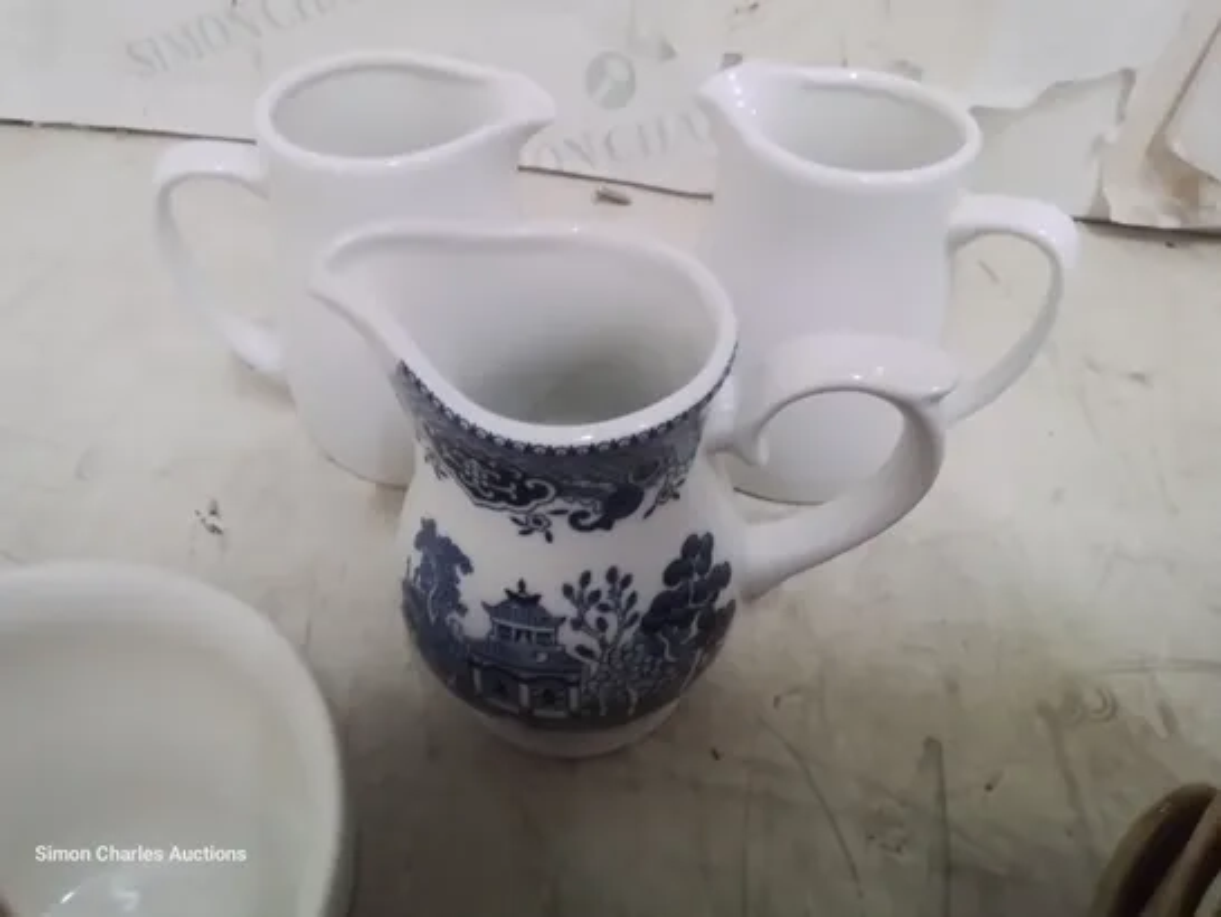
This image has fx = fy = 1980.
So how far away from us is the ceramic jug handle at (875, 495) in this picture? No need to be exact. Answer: Depth: 48 cm.
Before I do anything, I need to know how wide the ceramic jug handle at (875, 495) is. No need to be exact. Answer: Best guess: 5 cm.
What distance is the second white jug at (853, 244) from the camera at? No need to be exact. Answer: It's roughly 53 cm from the lens.
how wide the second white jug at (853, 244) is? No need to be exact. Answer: It measures about 11 cm.
